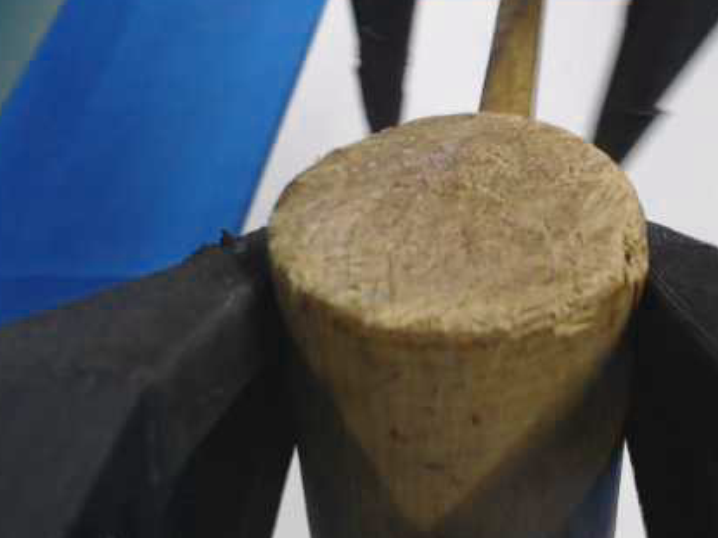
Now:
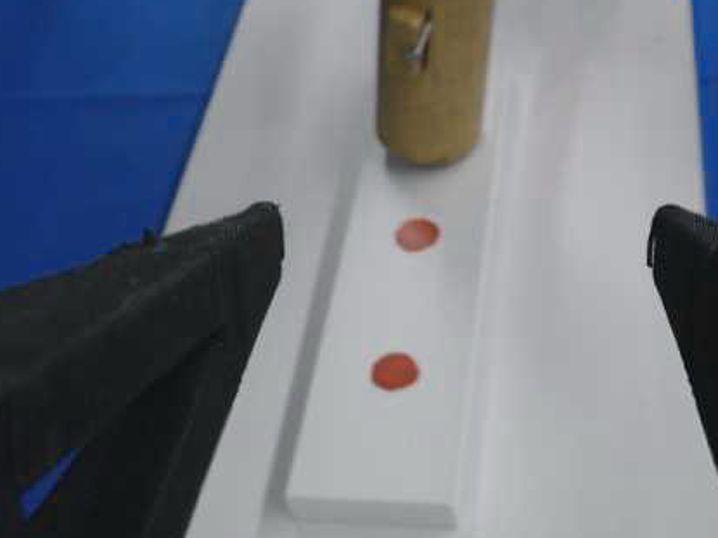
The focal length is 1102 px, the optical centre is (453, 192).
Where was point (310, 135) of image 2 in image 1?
hidden
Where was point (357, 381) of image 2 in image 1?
out of view
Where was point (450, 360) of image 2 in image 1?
out of view
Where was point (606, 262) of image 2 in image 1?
hidden
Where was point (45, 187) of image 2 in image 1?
hidden
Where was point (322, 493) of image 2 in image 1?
out of view
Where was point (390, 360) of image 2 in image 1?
out of view
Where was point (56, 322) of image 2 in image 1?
on the gripper
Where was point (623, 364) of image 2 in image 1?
out of view
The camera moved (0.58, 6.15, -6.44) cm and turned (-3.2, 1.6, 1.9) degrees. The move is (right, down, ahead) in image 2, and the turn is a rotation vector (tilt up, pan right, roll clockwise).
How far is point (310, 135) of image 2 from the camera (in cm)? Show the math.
Same point in image 1: hidden, so can't triangulate
Estimated depth ≈ 48.7 cm
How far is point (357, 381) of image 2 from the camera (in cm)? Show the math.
Same point in image 1: out of view, so can't triangulate
Estimated depth ≈ 37.6 cm
